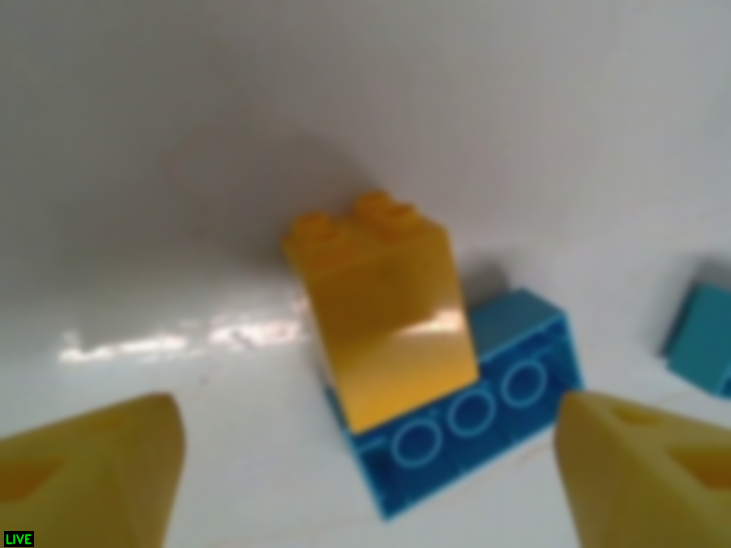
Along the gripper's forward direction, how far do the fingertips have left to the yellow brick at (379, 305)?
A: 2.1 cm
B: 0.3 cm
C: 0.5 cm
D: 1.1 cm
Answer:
A
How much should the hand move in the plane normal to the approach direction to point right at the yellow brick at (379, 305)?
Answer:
0.2 cm to the right, then 1.0 cm up
